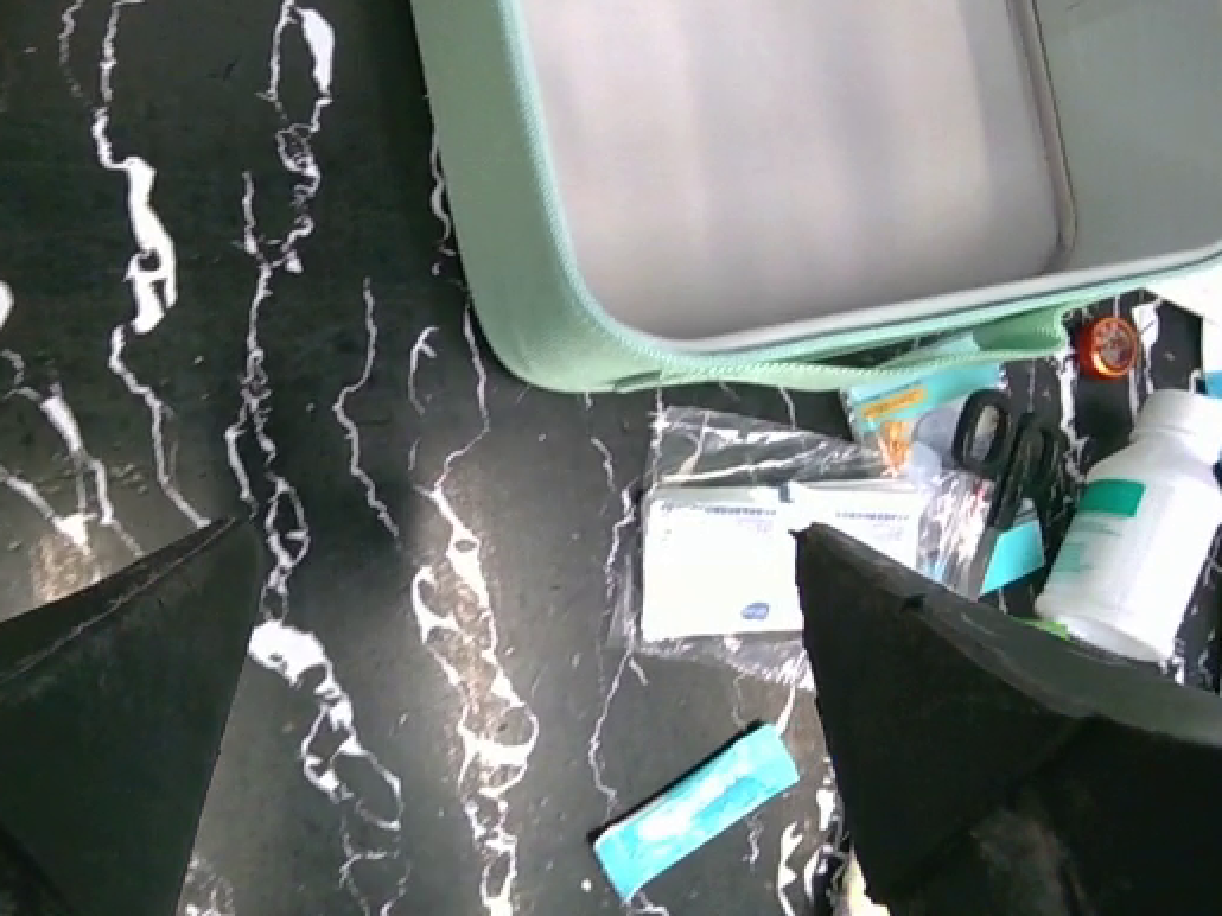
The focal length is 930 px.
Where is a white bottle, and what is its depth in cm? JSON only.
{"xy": [1135, 520], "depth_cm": 32.9}
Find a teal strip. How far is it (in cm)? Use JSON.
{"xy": [696, 812], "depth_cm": 31.5}
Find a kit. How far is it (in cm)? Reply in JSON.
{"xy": [506, 247], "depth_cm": 25.4}
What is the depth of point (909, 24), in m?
0.35
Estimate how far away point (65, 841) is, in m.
0.09
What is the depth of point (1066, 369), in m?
0.37
